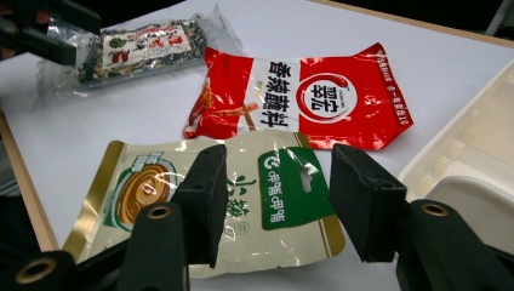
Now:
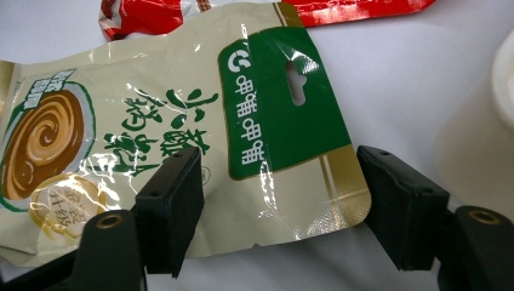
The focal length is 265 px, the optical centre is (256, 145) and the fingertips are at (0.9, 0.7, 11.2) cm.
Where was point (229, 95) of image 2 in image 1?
[264, 181]
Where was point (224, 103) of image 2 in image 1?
[260, 186]
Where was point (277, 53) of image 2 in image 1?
[295, 161]
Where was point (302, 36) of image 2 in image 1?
[311, 154]
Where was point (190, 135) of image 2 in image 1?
[236, 202]
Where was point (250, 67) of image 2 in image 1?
[278, 167]
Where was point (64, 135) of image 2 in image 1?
[158, 190]
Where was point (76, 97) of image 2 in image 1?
[167, 169]
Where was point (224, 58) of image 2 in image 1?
[262, 160]
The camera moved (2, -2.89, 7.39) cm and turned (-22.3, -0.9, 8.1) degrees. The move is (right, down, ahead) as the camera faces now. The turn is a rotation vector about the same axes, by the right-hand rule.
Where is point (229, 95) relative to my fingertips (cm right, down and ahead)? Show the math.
Same point in image 1: (264, 181)
Lens distortion: small
Without the rotation = (264, 181) rotated by (22.3, 0.9, -8.1) degrees = (266, 75)
Parallax in x = 266 − 229 = 37 px
Pixels from centre = 266 − 256 = 10 px
Depth = (focal length × move right − pixels from centre × move ahead) / parallax = (265 × 2 − 10 × 7.39) / 37 = (530 − 73.9) / 37 = 456.1 / 37 = 12.3 cm
Right of the camera = (x − centre x) × depth / focal length = (229 − 256) × 12.3 / 265 = -1.3 cm
Down from the camera = (y − centre y) × depth / focal length = (95 − 145) × 12.3 / 265 = -2.3 cm
From the fingertips = (right, down, depth) − fingertips = (-1.3, -2.3, 12.3) − (0.9, 0.7, 11.2) = (-2.2, -3.0, 1.1) cm
Would the fingertips close on that exact spot? no
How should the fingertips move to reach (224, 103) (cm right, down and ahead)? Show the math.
Same point in image 1: (260, 186)
Lens distortion: small
Without the rotation = (260, 186) rotated by (22.3, 0.9, -8.1) degrees = (263, 80)
Parallax in x = 263 − 224 = 39 px
Pixels from centre = 263 − 256 = 7 px
Depth = (focal length × move right − pixels from centre × move ahead) / parallax = (265 × 2 − 7 × 7.39) / 39 = (530 − 51.73) / 39 = 478.27 / 39 = 12.3 cm
Right of the camera = (x − centre x) × depth / focal length = (224 − 256) × 12.3 / 265 = -1.5 cm
Down from the camera = (y − centre y) × depth / focal length = (103 − 145) × 12.3 / 265 = -1.9 cm
From the fingertips = (right, down, depth) − fingertips = (-1.5, -1.9, 12.3) − (0.9, 0.7, 11.2) = (-2.4, -2.6, 1.1) cm
Would the fingertips close on that exact spot? no
